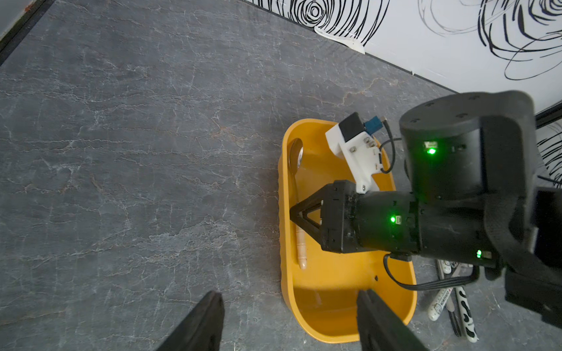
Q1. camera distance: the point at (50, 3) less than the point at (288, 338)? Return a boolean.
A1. false

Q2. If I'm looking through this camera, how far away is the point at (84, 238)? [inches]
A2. 9.6 inches

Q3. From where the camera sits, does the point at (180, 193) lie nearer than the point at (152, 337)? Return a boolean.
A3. false

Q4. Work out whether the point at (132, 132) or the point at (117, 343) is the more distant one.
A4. the point at (132, 132)

